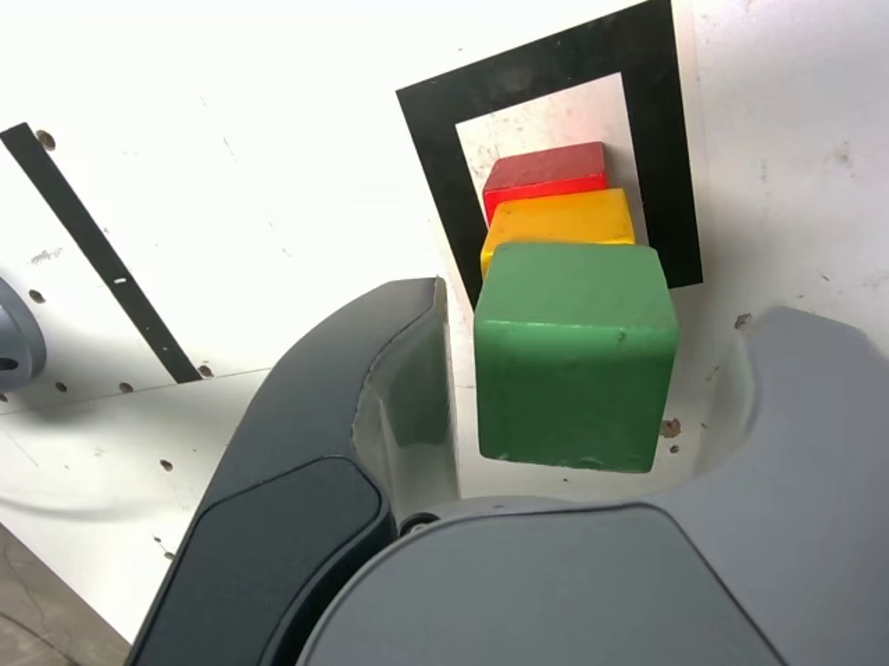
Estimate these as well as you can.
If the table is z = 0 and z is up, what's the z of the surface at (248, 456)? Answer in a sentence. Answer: It's 16.5 cm up.
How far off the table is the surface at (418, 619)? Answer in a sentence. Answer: It's 18.6 cm up.
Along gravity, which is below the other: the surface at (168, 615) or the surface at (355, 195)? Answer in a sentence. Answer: It's the surface at (355, 195).
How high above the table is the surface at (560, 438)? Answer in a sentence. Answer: Its height is 12.2 cm.
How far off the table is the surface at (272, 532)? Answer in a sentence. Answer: Its height is 17.6 cm.
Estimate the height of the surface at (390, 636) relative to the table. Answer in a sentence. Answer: Its height is 18.8 cm.
